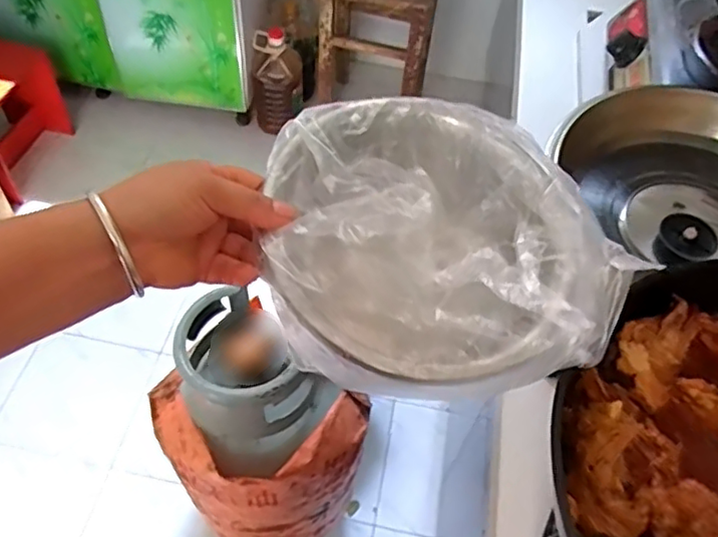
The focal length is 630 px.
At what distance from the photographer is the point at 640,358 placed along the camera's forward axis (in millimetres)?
510

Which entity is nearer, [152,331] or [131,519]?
[131,519]

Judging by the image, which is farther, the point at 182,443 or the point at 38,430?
the point at 38,430

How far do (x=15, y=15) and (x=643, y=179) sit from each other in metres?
1.799

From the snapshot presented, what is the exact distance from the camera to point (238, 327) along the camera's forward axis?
907 millimetres

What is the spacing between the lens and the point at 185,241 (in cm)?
37.8

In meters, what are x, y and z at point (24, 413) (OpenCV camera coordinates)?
(-0.777, 0.337, 1.457)

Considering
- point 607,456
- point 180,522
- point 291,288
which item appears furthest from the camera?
point 180,522

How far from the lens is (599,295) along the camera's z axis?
0.415 m

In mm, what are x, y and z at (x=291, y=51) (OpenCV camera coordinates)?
(-211, -676, 1953)

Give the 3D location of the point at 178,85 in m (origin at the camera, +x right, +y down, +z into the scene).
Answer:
(-0.574, -0.584, 2.000)

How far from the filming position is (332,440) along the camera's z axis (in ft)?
3.099

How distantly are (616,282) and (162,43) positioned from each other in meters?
1.761

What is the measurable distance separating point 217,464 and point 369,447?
614 mm

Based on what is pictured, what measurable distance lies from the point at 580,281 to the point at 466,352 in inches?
3.76

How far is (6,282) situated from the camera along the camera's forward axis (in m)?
0.335

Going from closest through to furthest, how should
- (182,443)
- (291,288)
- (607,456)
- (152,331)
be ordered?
(291,288), (607,456), (182,443), (152,331)

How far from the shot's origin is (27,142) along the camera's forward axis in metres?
2.024

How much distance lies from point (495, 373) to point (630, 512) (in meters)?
0.152

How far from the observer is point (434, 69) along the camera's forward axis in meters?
2.373

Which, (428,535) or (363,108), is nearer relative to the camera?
(363,108)

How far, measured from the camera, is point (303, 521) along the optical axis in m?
1.059

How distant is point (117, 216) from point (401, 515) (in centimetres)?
121.3
